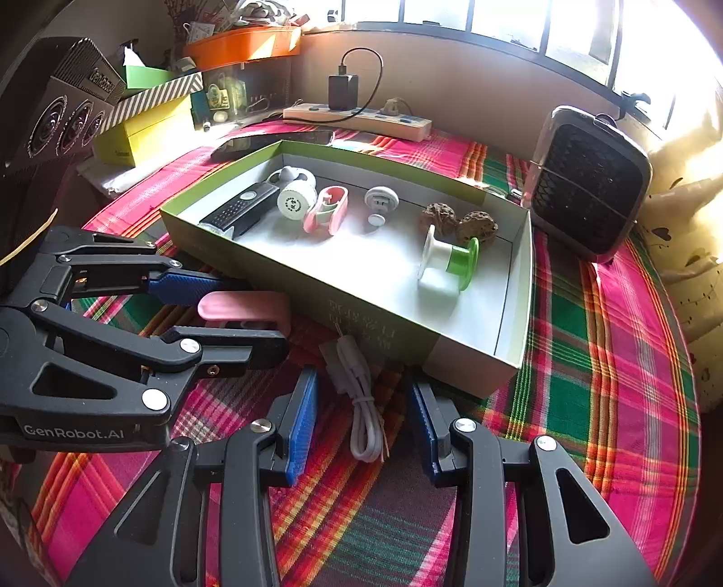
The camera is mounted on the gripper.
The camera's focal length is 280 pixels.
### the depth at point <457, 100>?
15.7 inches.

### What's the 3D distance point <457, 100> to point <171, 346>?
22.2 inches.

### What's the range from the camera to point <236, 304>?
5.0 inches.

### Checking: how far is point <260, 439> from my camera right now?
2.7 inches.

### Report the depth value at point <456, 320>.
6.0 inches.

